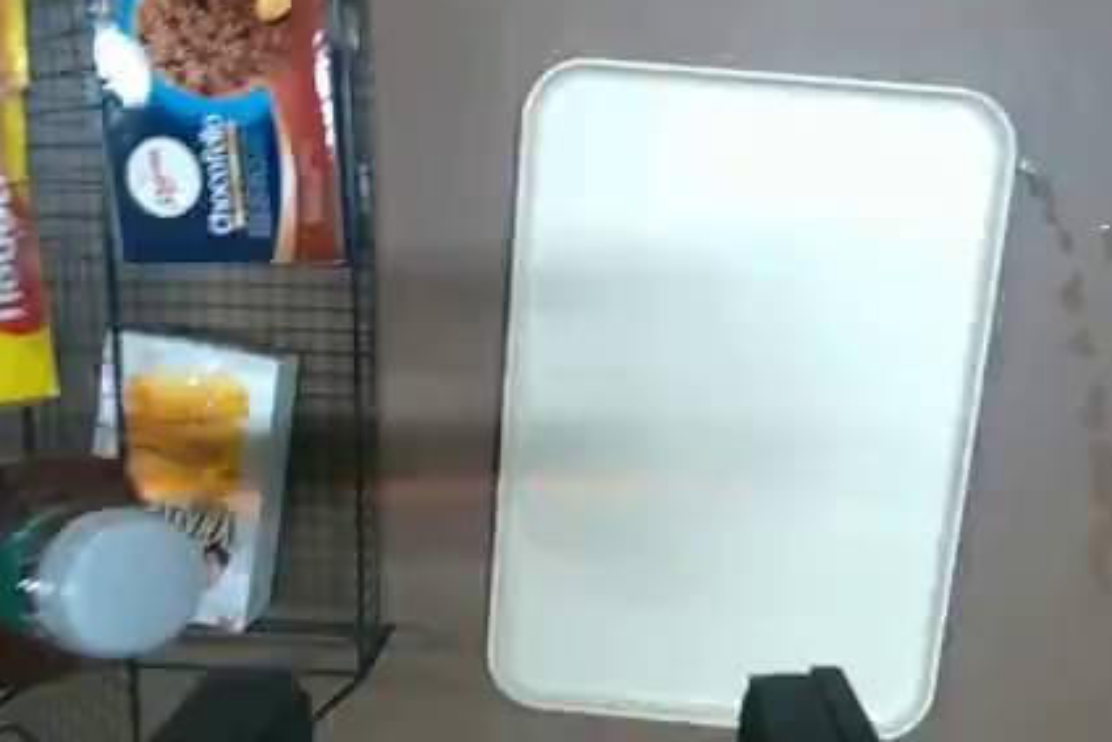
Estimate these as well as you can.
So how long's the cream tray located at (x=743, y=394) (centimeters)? Roughly 39 cm at its longest.
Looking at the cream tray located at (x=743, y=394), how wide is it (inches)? 11 in, roughly.
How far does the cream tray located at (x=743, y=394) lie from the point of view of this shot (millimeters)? Around 583 mm.
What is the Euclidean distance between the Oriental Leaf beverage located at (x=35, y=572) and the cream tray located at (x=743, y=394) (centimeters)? Around 39 cm, point to point.
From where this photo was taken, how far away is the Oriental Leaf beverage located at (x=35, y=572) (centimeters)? It's roughly 28 cm from the lens.
